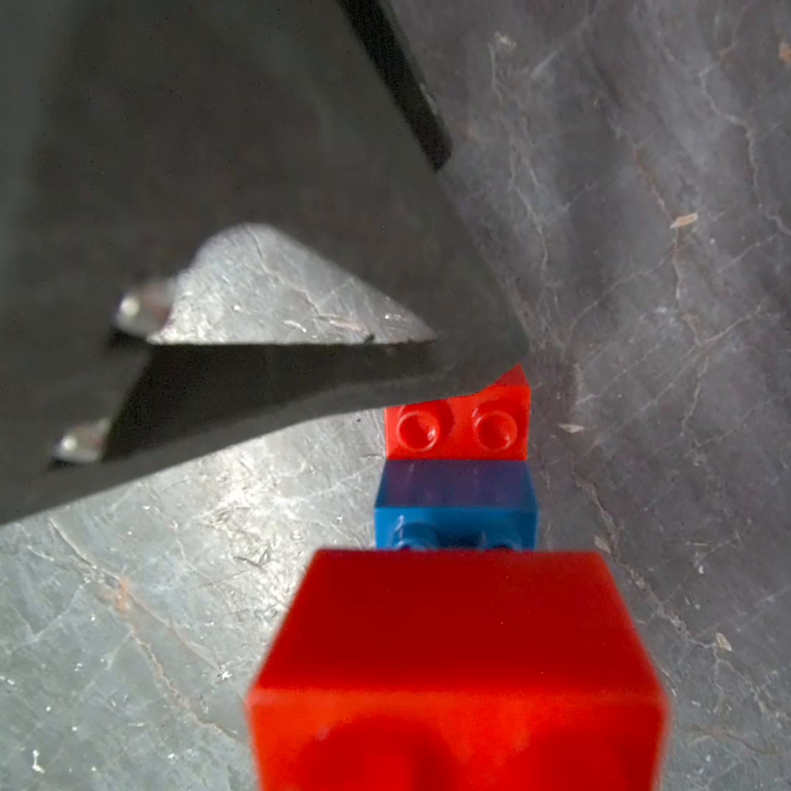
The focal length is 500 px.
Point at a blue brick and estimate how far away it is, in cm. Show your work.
Pixel: (442, 502)
Edges: (375, 504), (536, 505)
Span in the image = √((536 - 375)² + (505 - 504)²) = 161 px
True span ≈ 3.2 cm
Depth = focal length · true span / span in the image = 500 · 3.2 / 161 = 9.9 cm
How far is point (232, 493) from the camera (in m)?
0.137
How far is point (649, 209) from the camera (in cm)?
12.0
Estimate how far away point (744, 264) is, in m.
0.122
